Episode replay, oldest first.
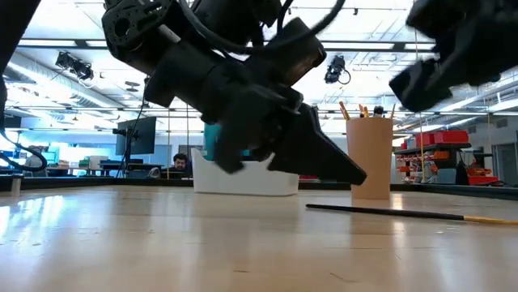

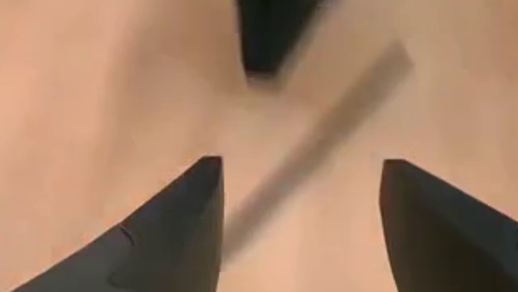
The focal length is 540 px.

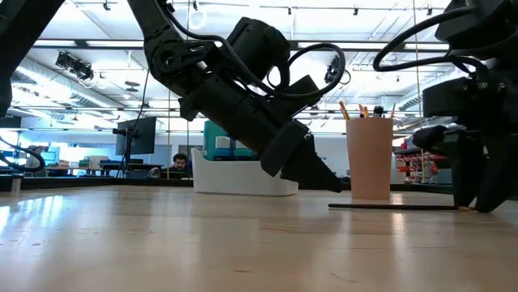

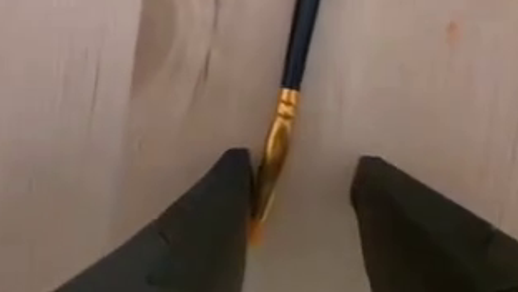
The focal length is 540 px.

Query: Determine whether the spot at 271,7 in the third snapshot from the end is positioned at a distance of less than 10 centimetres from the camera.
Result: No
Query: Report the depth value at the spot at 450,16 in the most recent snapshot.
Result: Roughly 9.4 centimetres
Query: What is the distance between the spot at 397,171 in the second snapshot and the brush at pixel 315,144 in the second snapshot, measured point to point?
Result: Roughly 13.2 centimetres
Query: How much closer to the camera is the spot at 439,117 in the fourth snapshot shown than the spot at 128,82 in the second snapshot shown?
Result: 16.1 centimetres
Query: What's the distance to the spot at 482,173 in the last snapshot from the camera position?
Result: Roughly 9.8 centimetres
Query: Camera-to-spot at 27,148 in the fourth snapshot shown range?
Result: Roughly 9.2 centimetres
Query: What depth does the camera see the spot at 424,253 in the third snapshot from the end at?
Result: Roughly 8.6 centimetres
